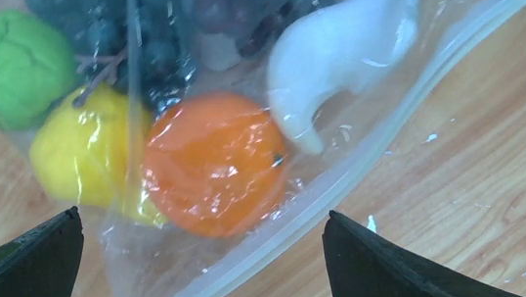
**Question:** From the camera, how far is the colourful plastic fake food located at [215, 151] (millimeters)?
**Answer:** 195 mm

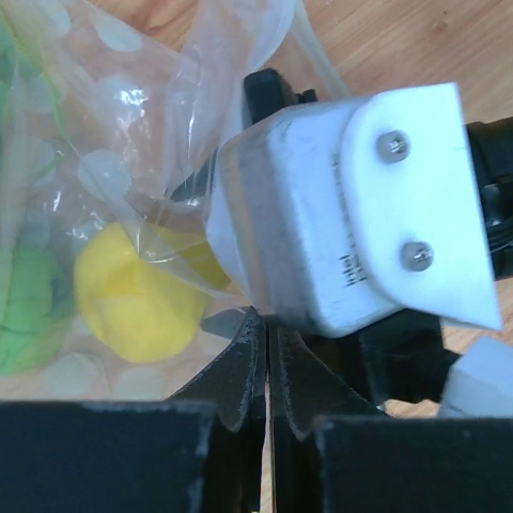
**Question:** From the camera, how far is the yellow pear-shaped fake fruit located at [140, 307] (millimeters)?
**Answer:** 217 mm

